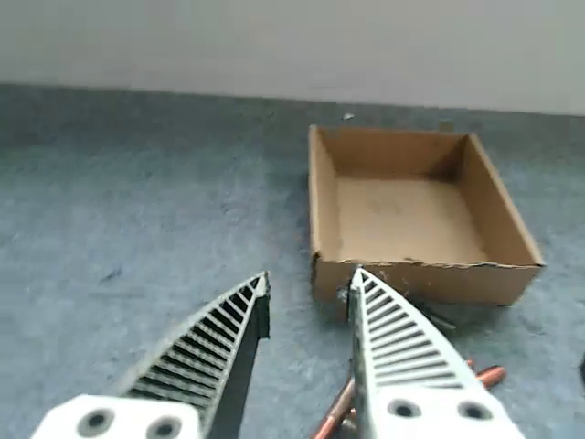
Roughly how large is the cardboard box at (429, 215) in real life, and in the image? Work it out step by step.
Actual size: about 15.4 cm
Endpoints: (311, 213), (520, 217)
Size in the image = sqrt((520 - 311)^2 + (217 - 213)^2) = 209 px
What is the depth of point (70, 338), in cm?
28.0
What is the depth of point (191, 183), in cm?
38.9
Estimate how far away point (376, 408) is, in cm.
7.5
